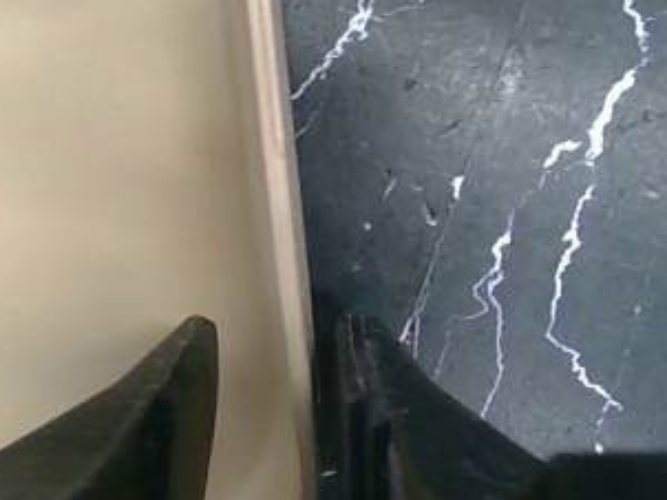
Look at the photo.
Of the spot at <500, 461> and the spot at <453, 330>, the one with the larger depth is the spot at <453, 330>.
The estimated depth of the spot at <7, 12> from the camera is 6 inches.
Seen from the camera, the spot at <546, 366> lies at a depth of 7 inches.
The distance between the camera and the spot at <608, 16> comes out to 6 inches.
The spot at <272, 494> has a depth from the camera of 6 inches.
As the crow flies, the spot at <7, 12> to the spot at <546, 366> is 5 inches.
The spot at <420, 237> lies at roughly 6 inches from the camera.
